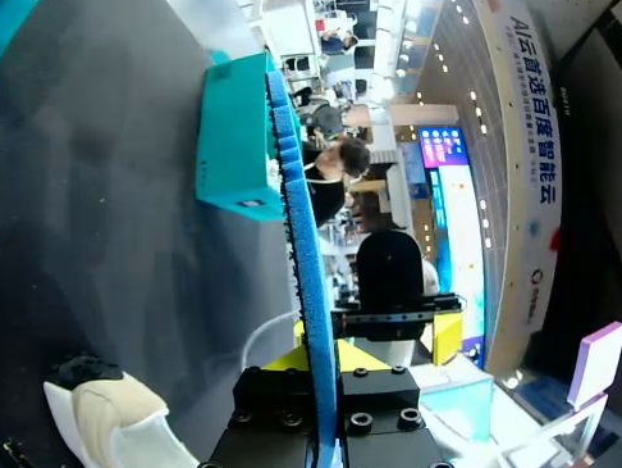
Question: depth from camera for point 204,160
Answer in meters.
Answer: 0.46 m

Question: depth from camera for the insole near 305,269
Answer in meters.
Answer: 0.07 m

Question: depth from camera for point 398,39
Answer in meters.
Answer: 5.31 m

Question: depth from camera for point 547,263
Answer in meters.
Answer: 3.94 m

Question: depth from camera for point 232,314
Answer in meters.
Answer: 0.55 m

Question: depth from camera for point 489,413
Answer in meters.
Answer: 1.16 m

